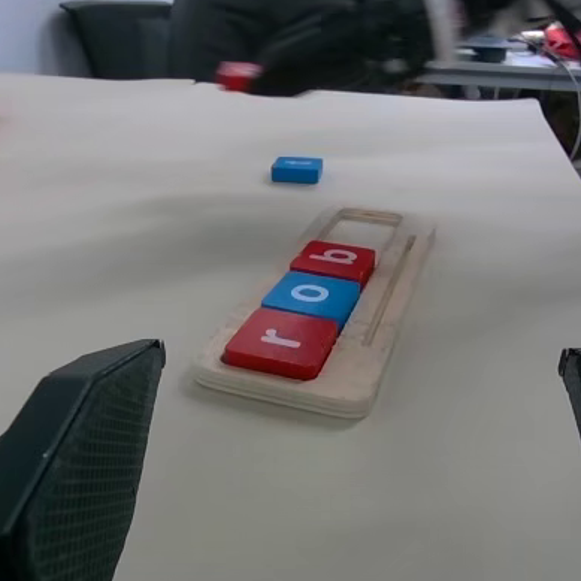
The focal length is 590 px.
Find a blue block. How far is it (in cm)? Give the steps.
Position in the image: (294, 169)
Opposite edges: (271, 171), (321, 171)
Size in the image = 321 - 271 = 50 px
Actual size: about 3.5 cm
Depth = focal length * actual size / size in the image = 590 * 3.5 / 50 = 41.3 cm
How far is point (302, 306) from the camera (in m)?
0.227
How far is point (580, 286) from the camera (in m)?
0.280
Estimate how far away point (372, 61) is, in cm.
27.5
